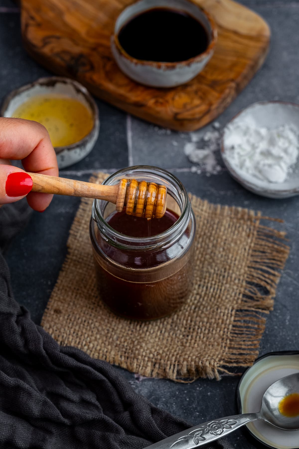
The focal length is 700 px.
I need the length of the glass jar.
4.1 in
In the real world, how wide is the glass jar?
2.7 in
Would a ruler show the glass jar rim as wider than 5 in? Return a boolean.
false
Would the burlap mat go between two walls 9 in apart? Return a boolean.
true
